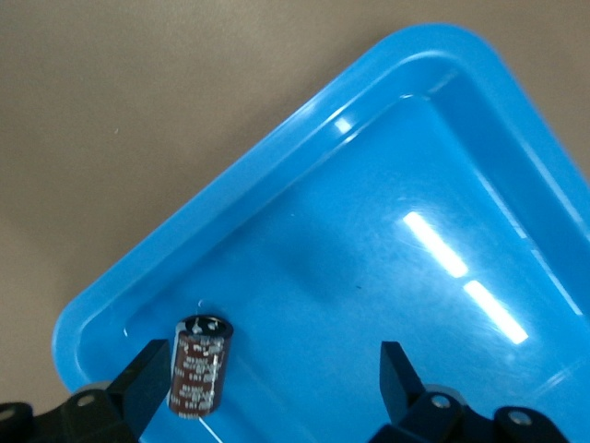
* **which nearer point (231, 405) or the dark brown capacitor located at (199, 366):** dark brown capacitor located at (199, 366)
